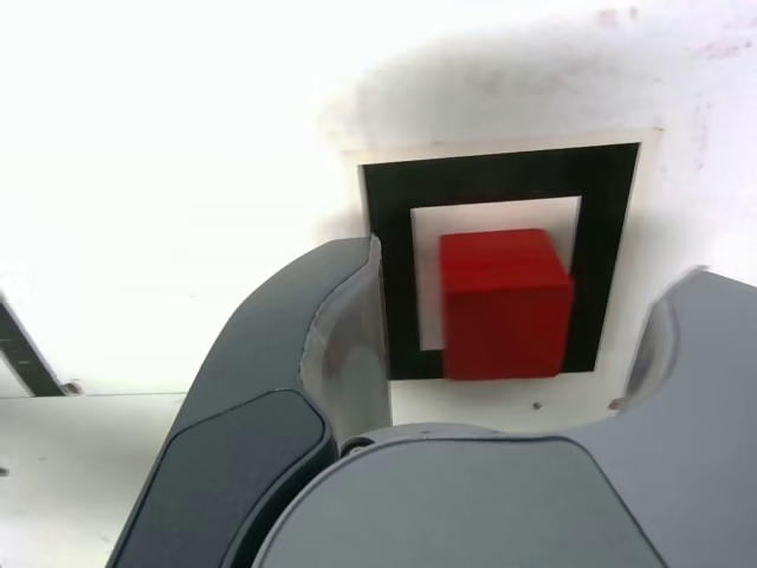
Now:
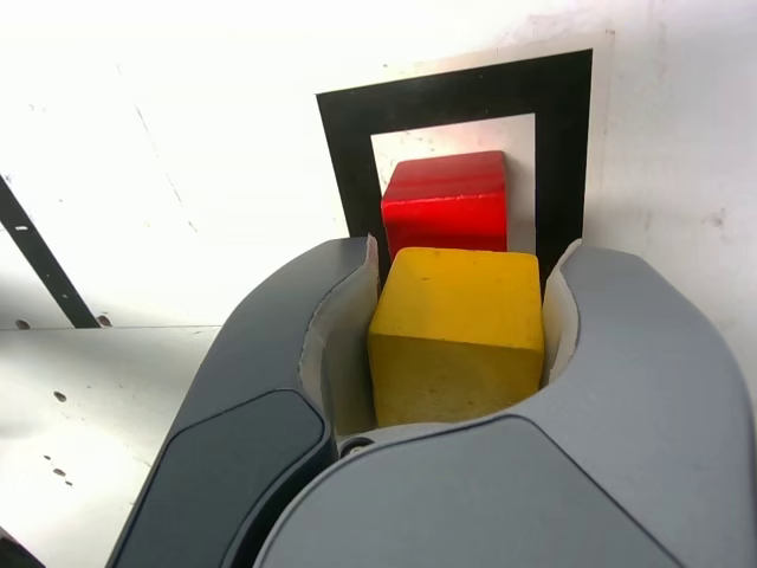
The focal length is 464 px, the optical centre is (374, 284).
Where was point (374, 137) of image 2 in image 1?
[415, 211]
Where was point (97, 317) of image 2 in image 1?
[63, 385]
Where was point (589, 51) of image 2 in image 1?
[637, 144]
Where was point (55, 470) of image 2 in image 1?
out of view
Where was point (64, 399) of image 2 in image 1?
[6, 473]
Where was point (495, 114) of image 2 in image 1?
[541, 195]
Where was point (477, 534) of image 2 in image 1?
out of view
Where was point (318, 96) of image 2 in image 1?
[362, 167]
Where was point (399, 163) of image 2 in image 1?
[442, 237]
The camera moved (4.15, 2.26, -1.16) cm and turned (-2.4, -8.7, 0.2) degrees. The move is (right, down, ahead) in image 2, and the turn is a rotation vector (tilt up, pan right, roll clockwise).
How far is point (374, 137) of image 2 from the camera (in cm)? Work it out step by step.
Match in image 1: (415, 211)
Lens distortion: small
With the camera's turn undone = (415, 211) rotated by (2.4, 8.7, -0.2) degrees = (488, 188)
Parallax in x = 488 - 374 = 114 px
Pixels from centre = 488 - 374 = 114 px
Depth = (focal length × move right - pixels from centre × move ahead) / parallax = (464 × 4.15 - 114 × (-1.16)) / 114 = (1925.6 - (-132.24)) / 114 = 2057.84 / 114 = 18.1 cm
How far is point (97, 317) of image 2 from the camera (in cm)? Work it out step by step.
Match in image 1: (63, 385)
Lens distortion: small
With the camera's turn undone = (63, 385) rotated by (2.4, 8.7, -0.2) degrees = (159, 358)
Parallax in x = 159 - 97 = 62 px
Pixels from centre = 159 - 374 = -215 px
Depth = (focal length × move right - pixels from centre × move ahead) / parallax = (464 × 4.15 - (-215) × (-1.16)) / 62 = (1925.6 - 249.4) / 62 = 1676.2 / 62 = 27.0 cm
